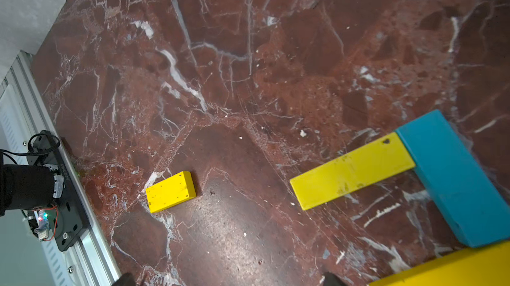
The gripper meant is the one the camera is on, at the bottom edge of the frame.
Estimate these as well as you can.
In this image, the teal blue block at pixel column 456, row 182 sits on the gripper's right.
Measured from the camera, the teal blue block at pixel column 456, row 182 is 148 millimeters away.
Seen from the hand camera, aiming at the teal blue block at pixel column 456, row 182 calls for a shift up.
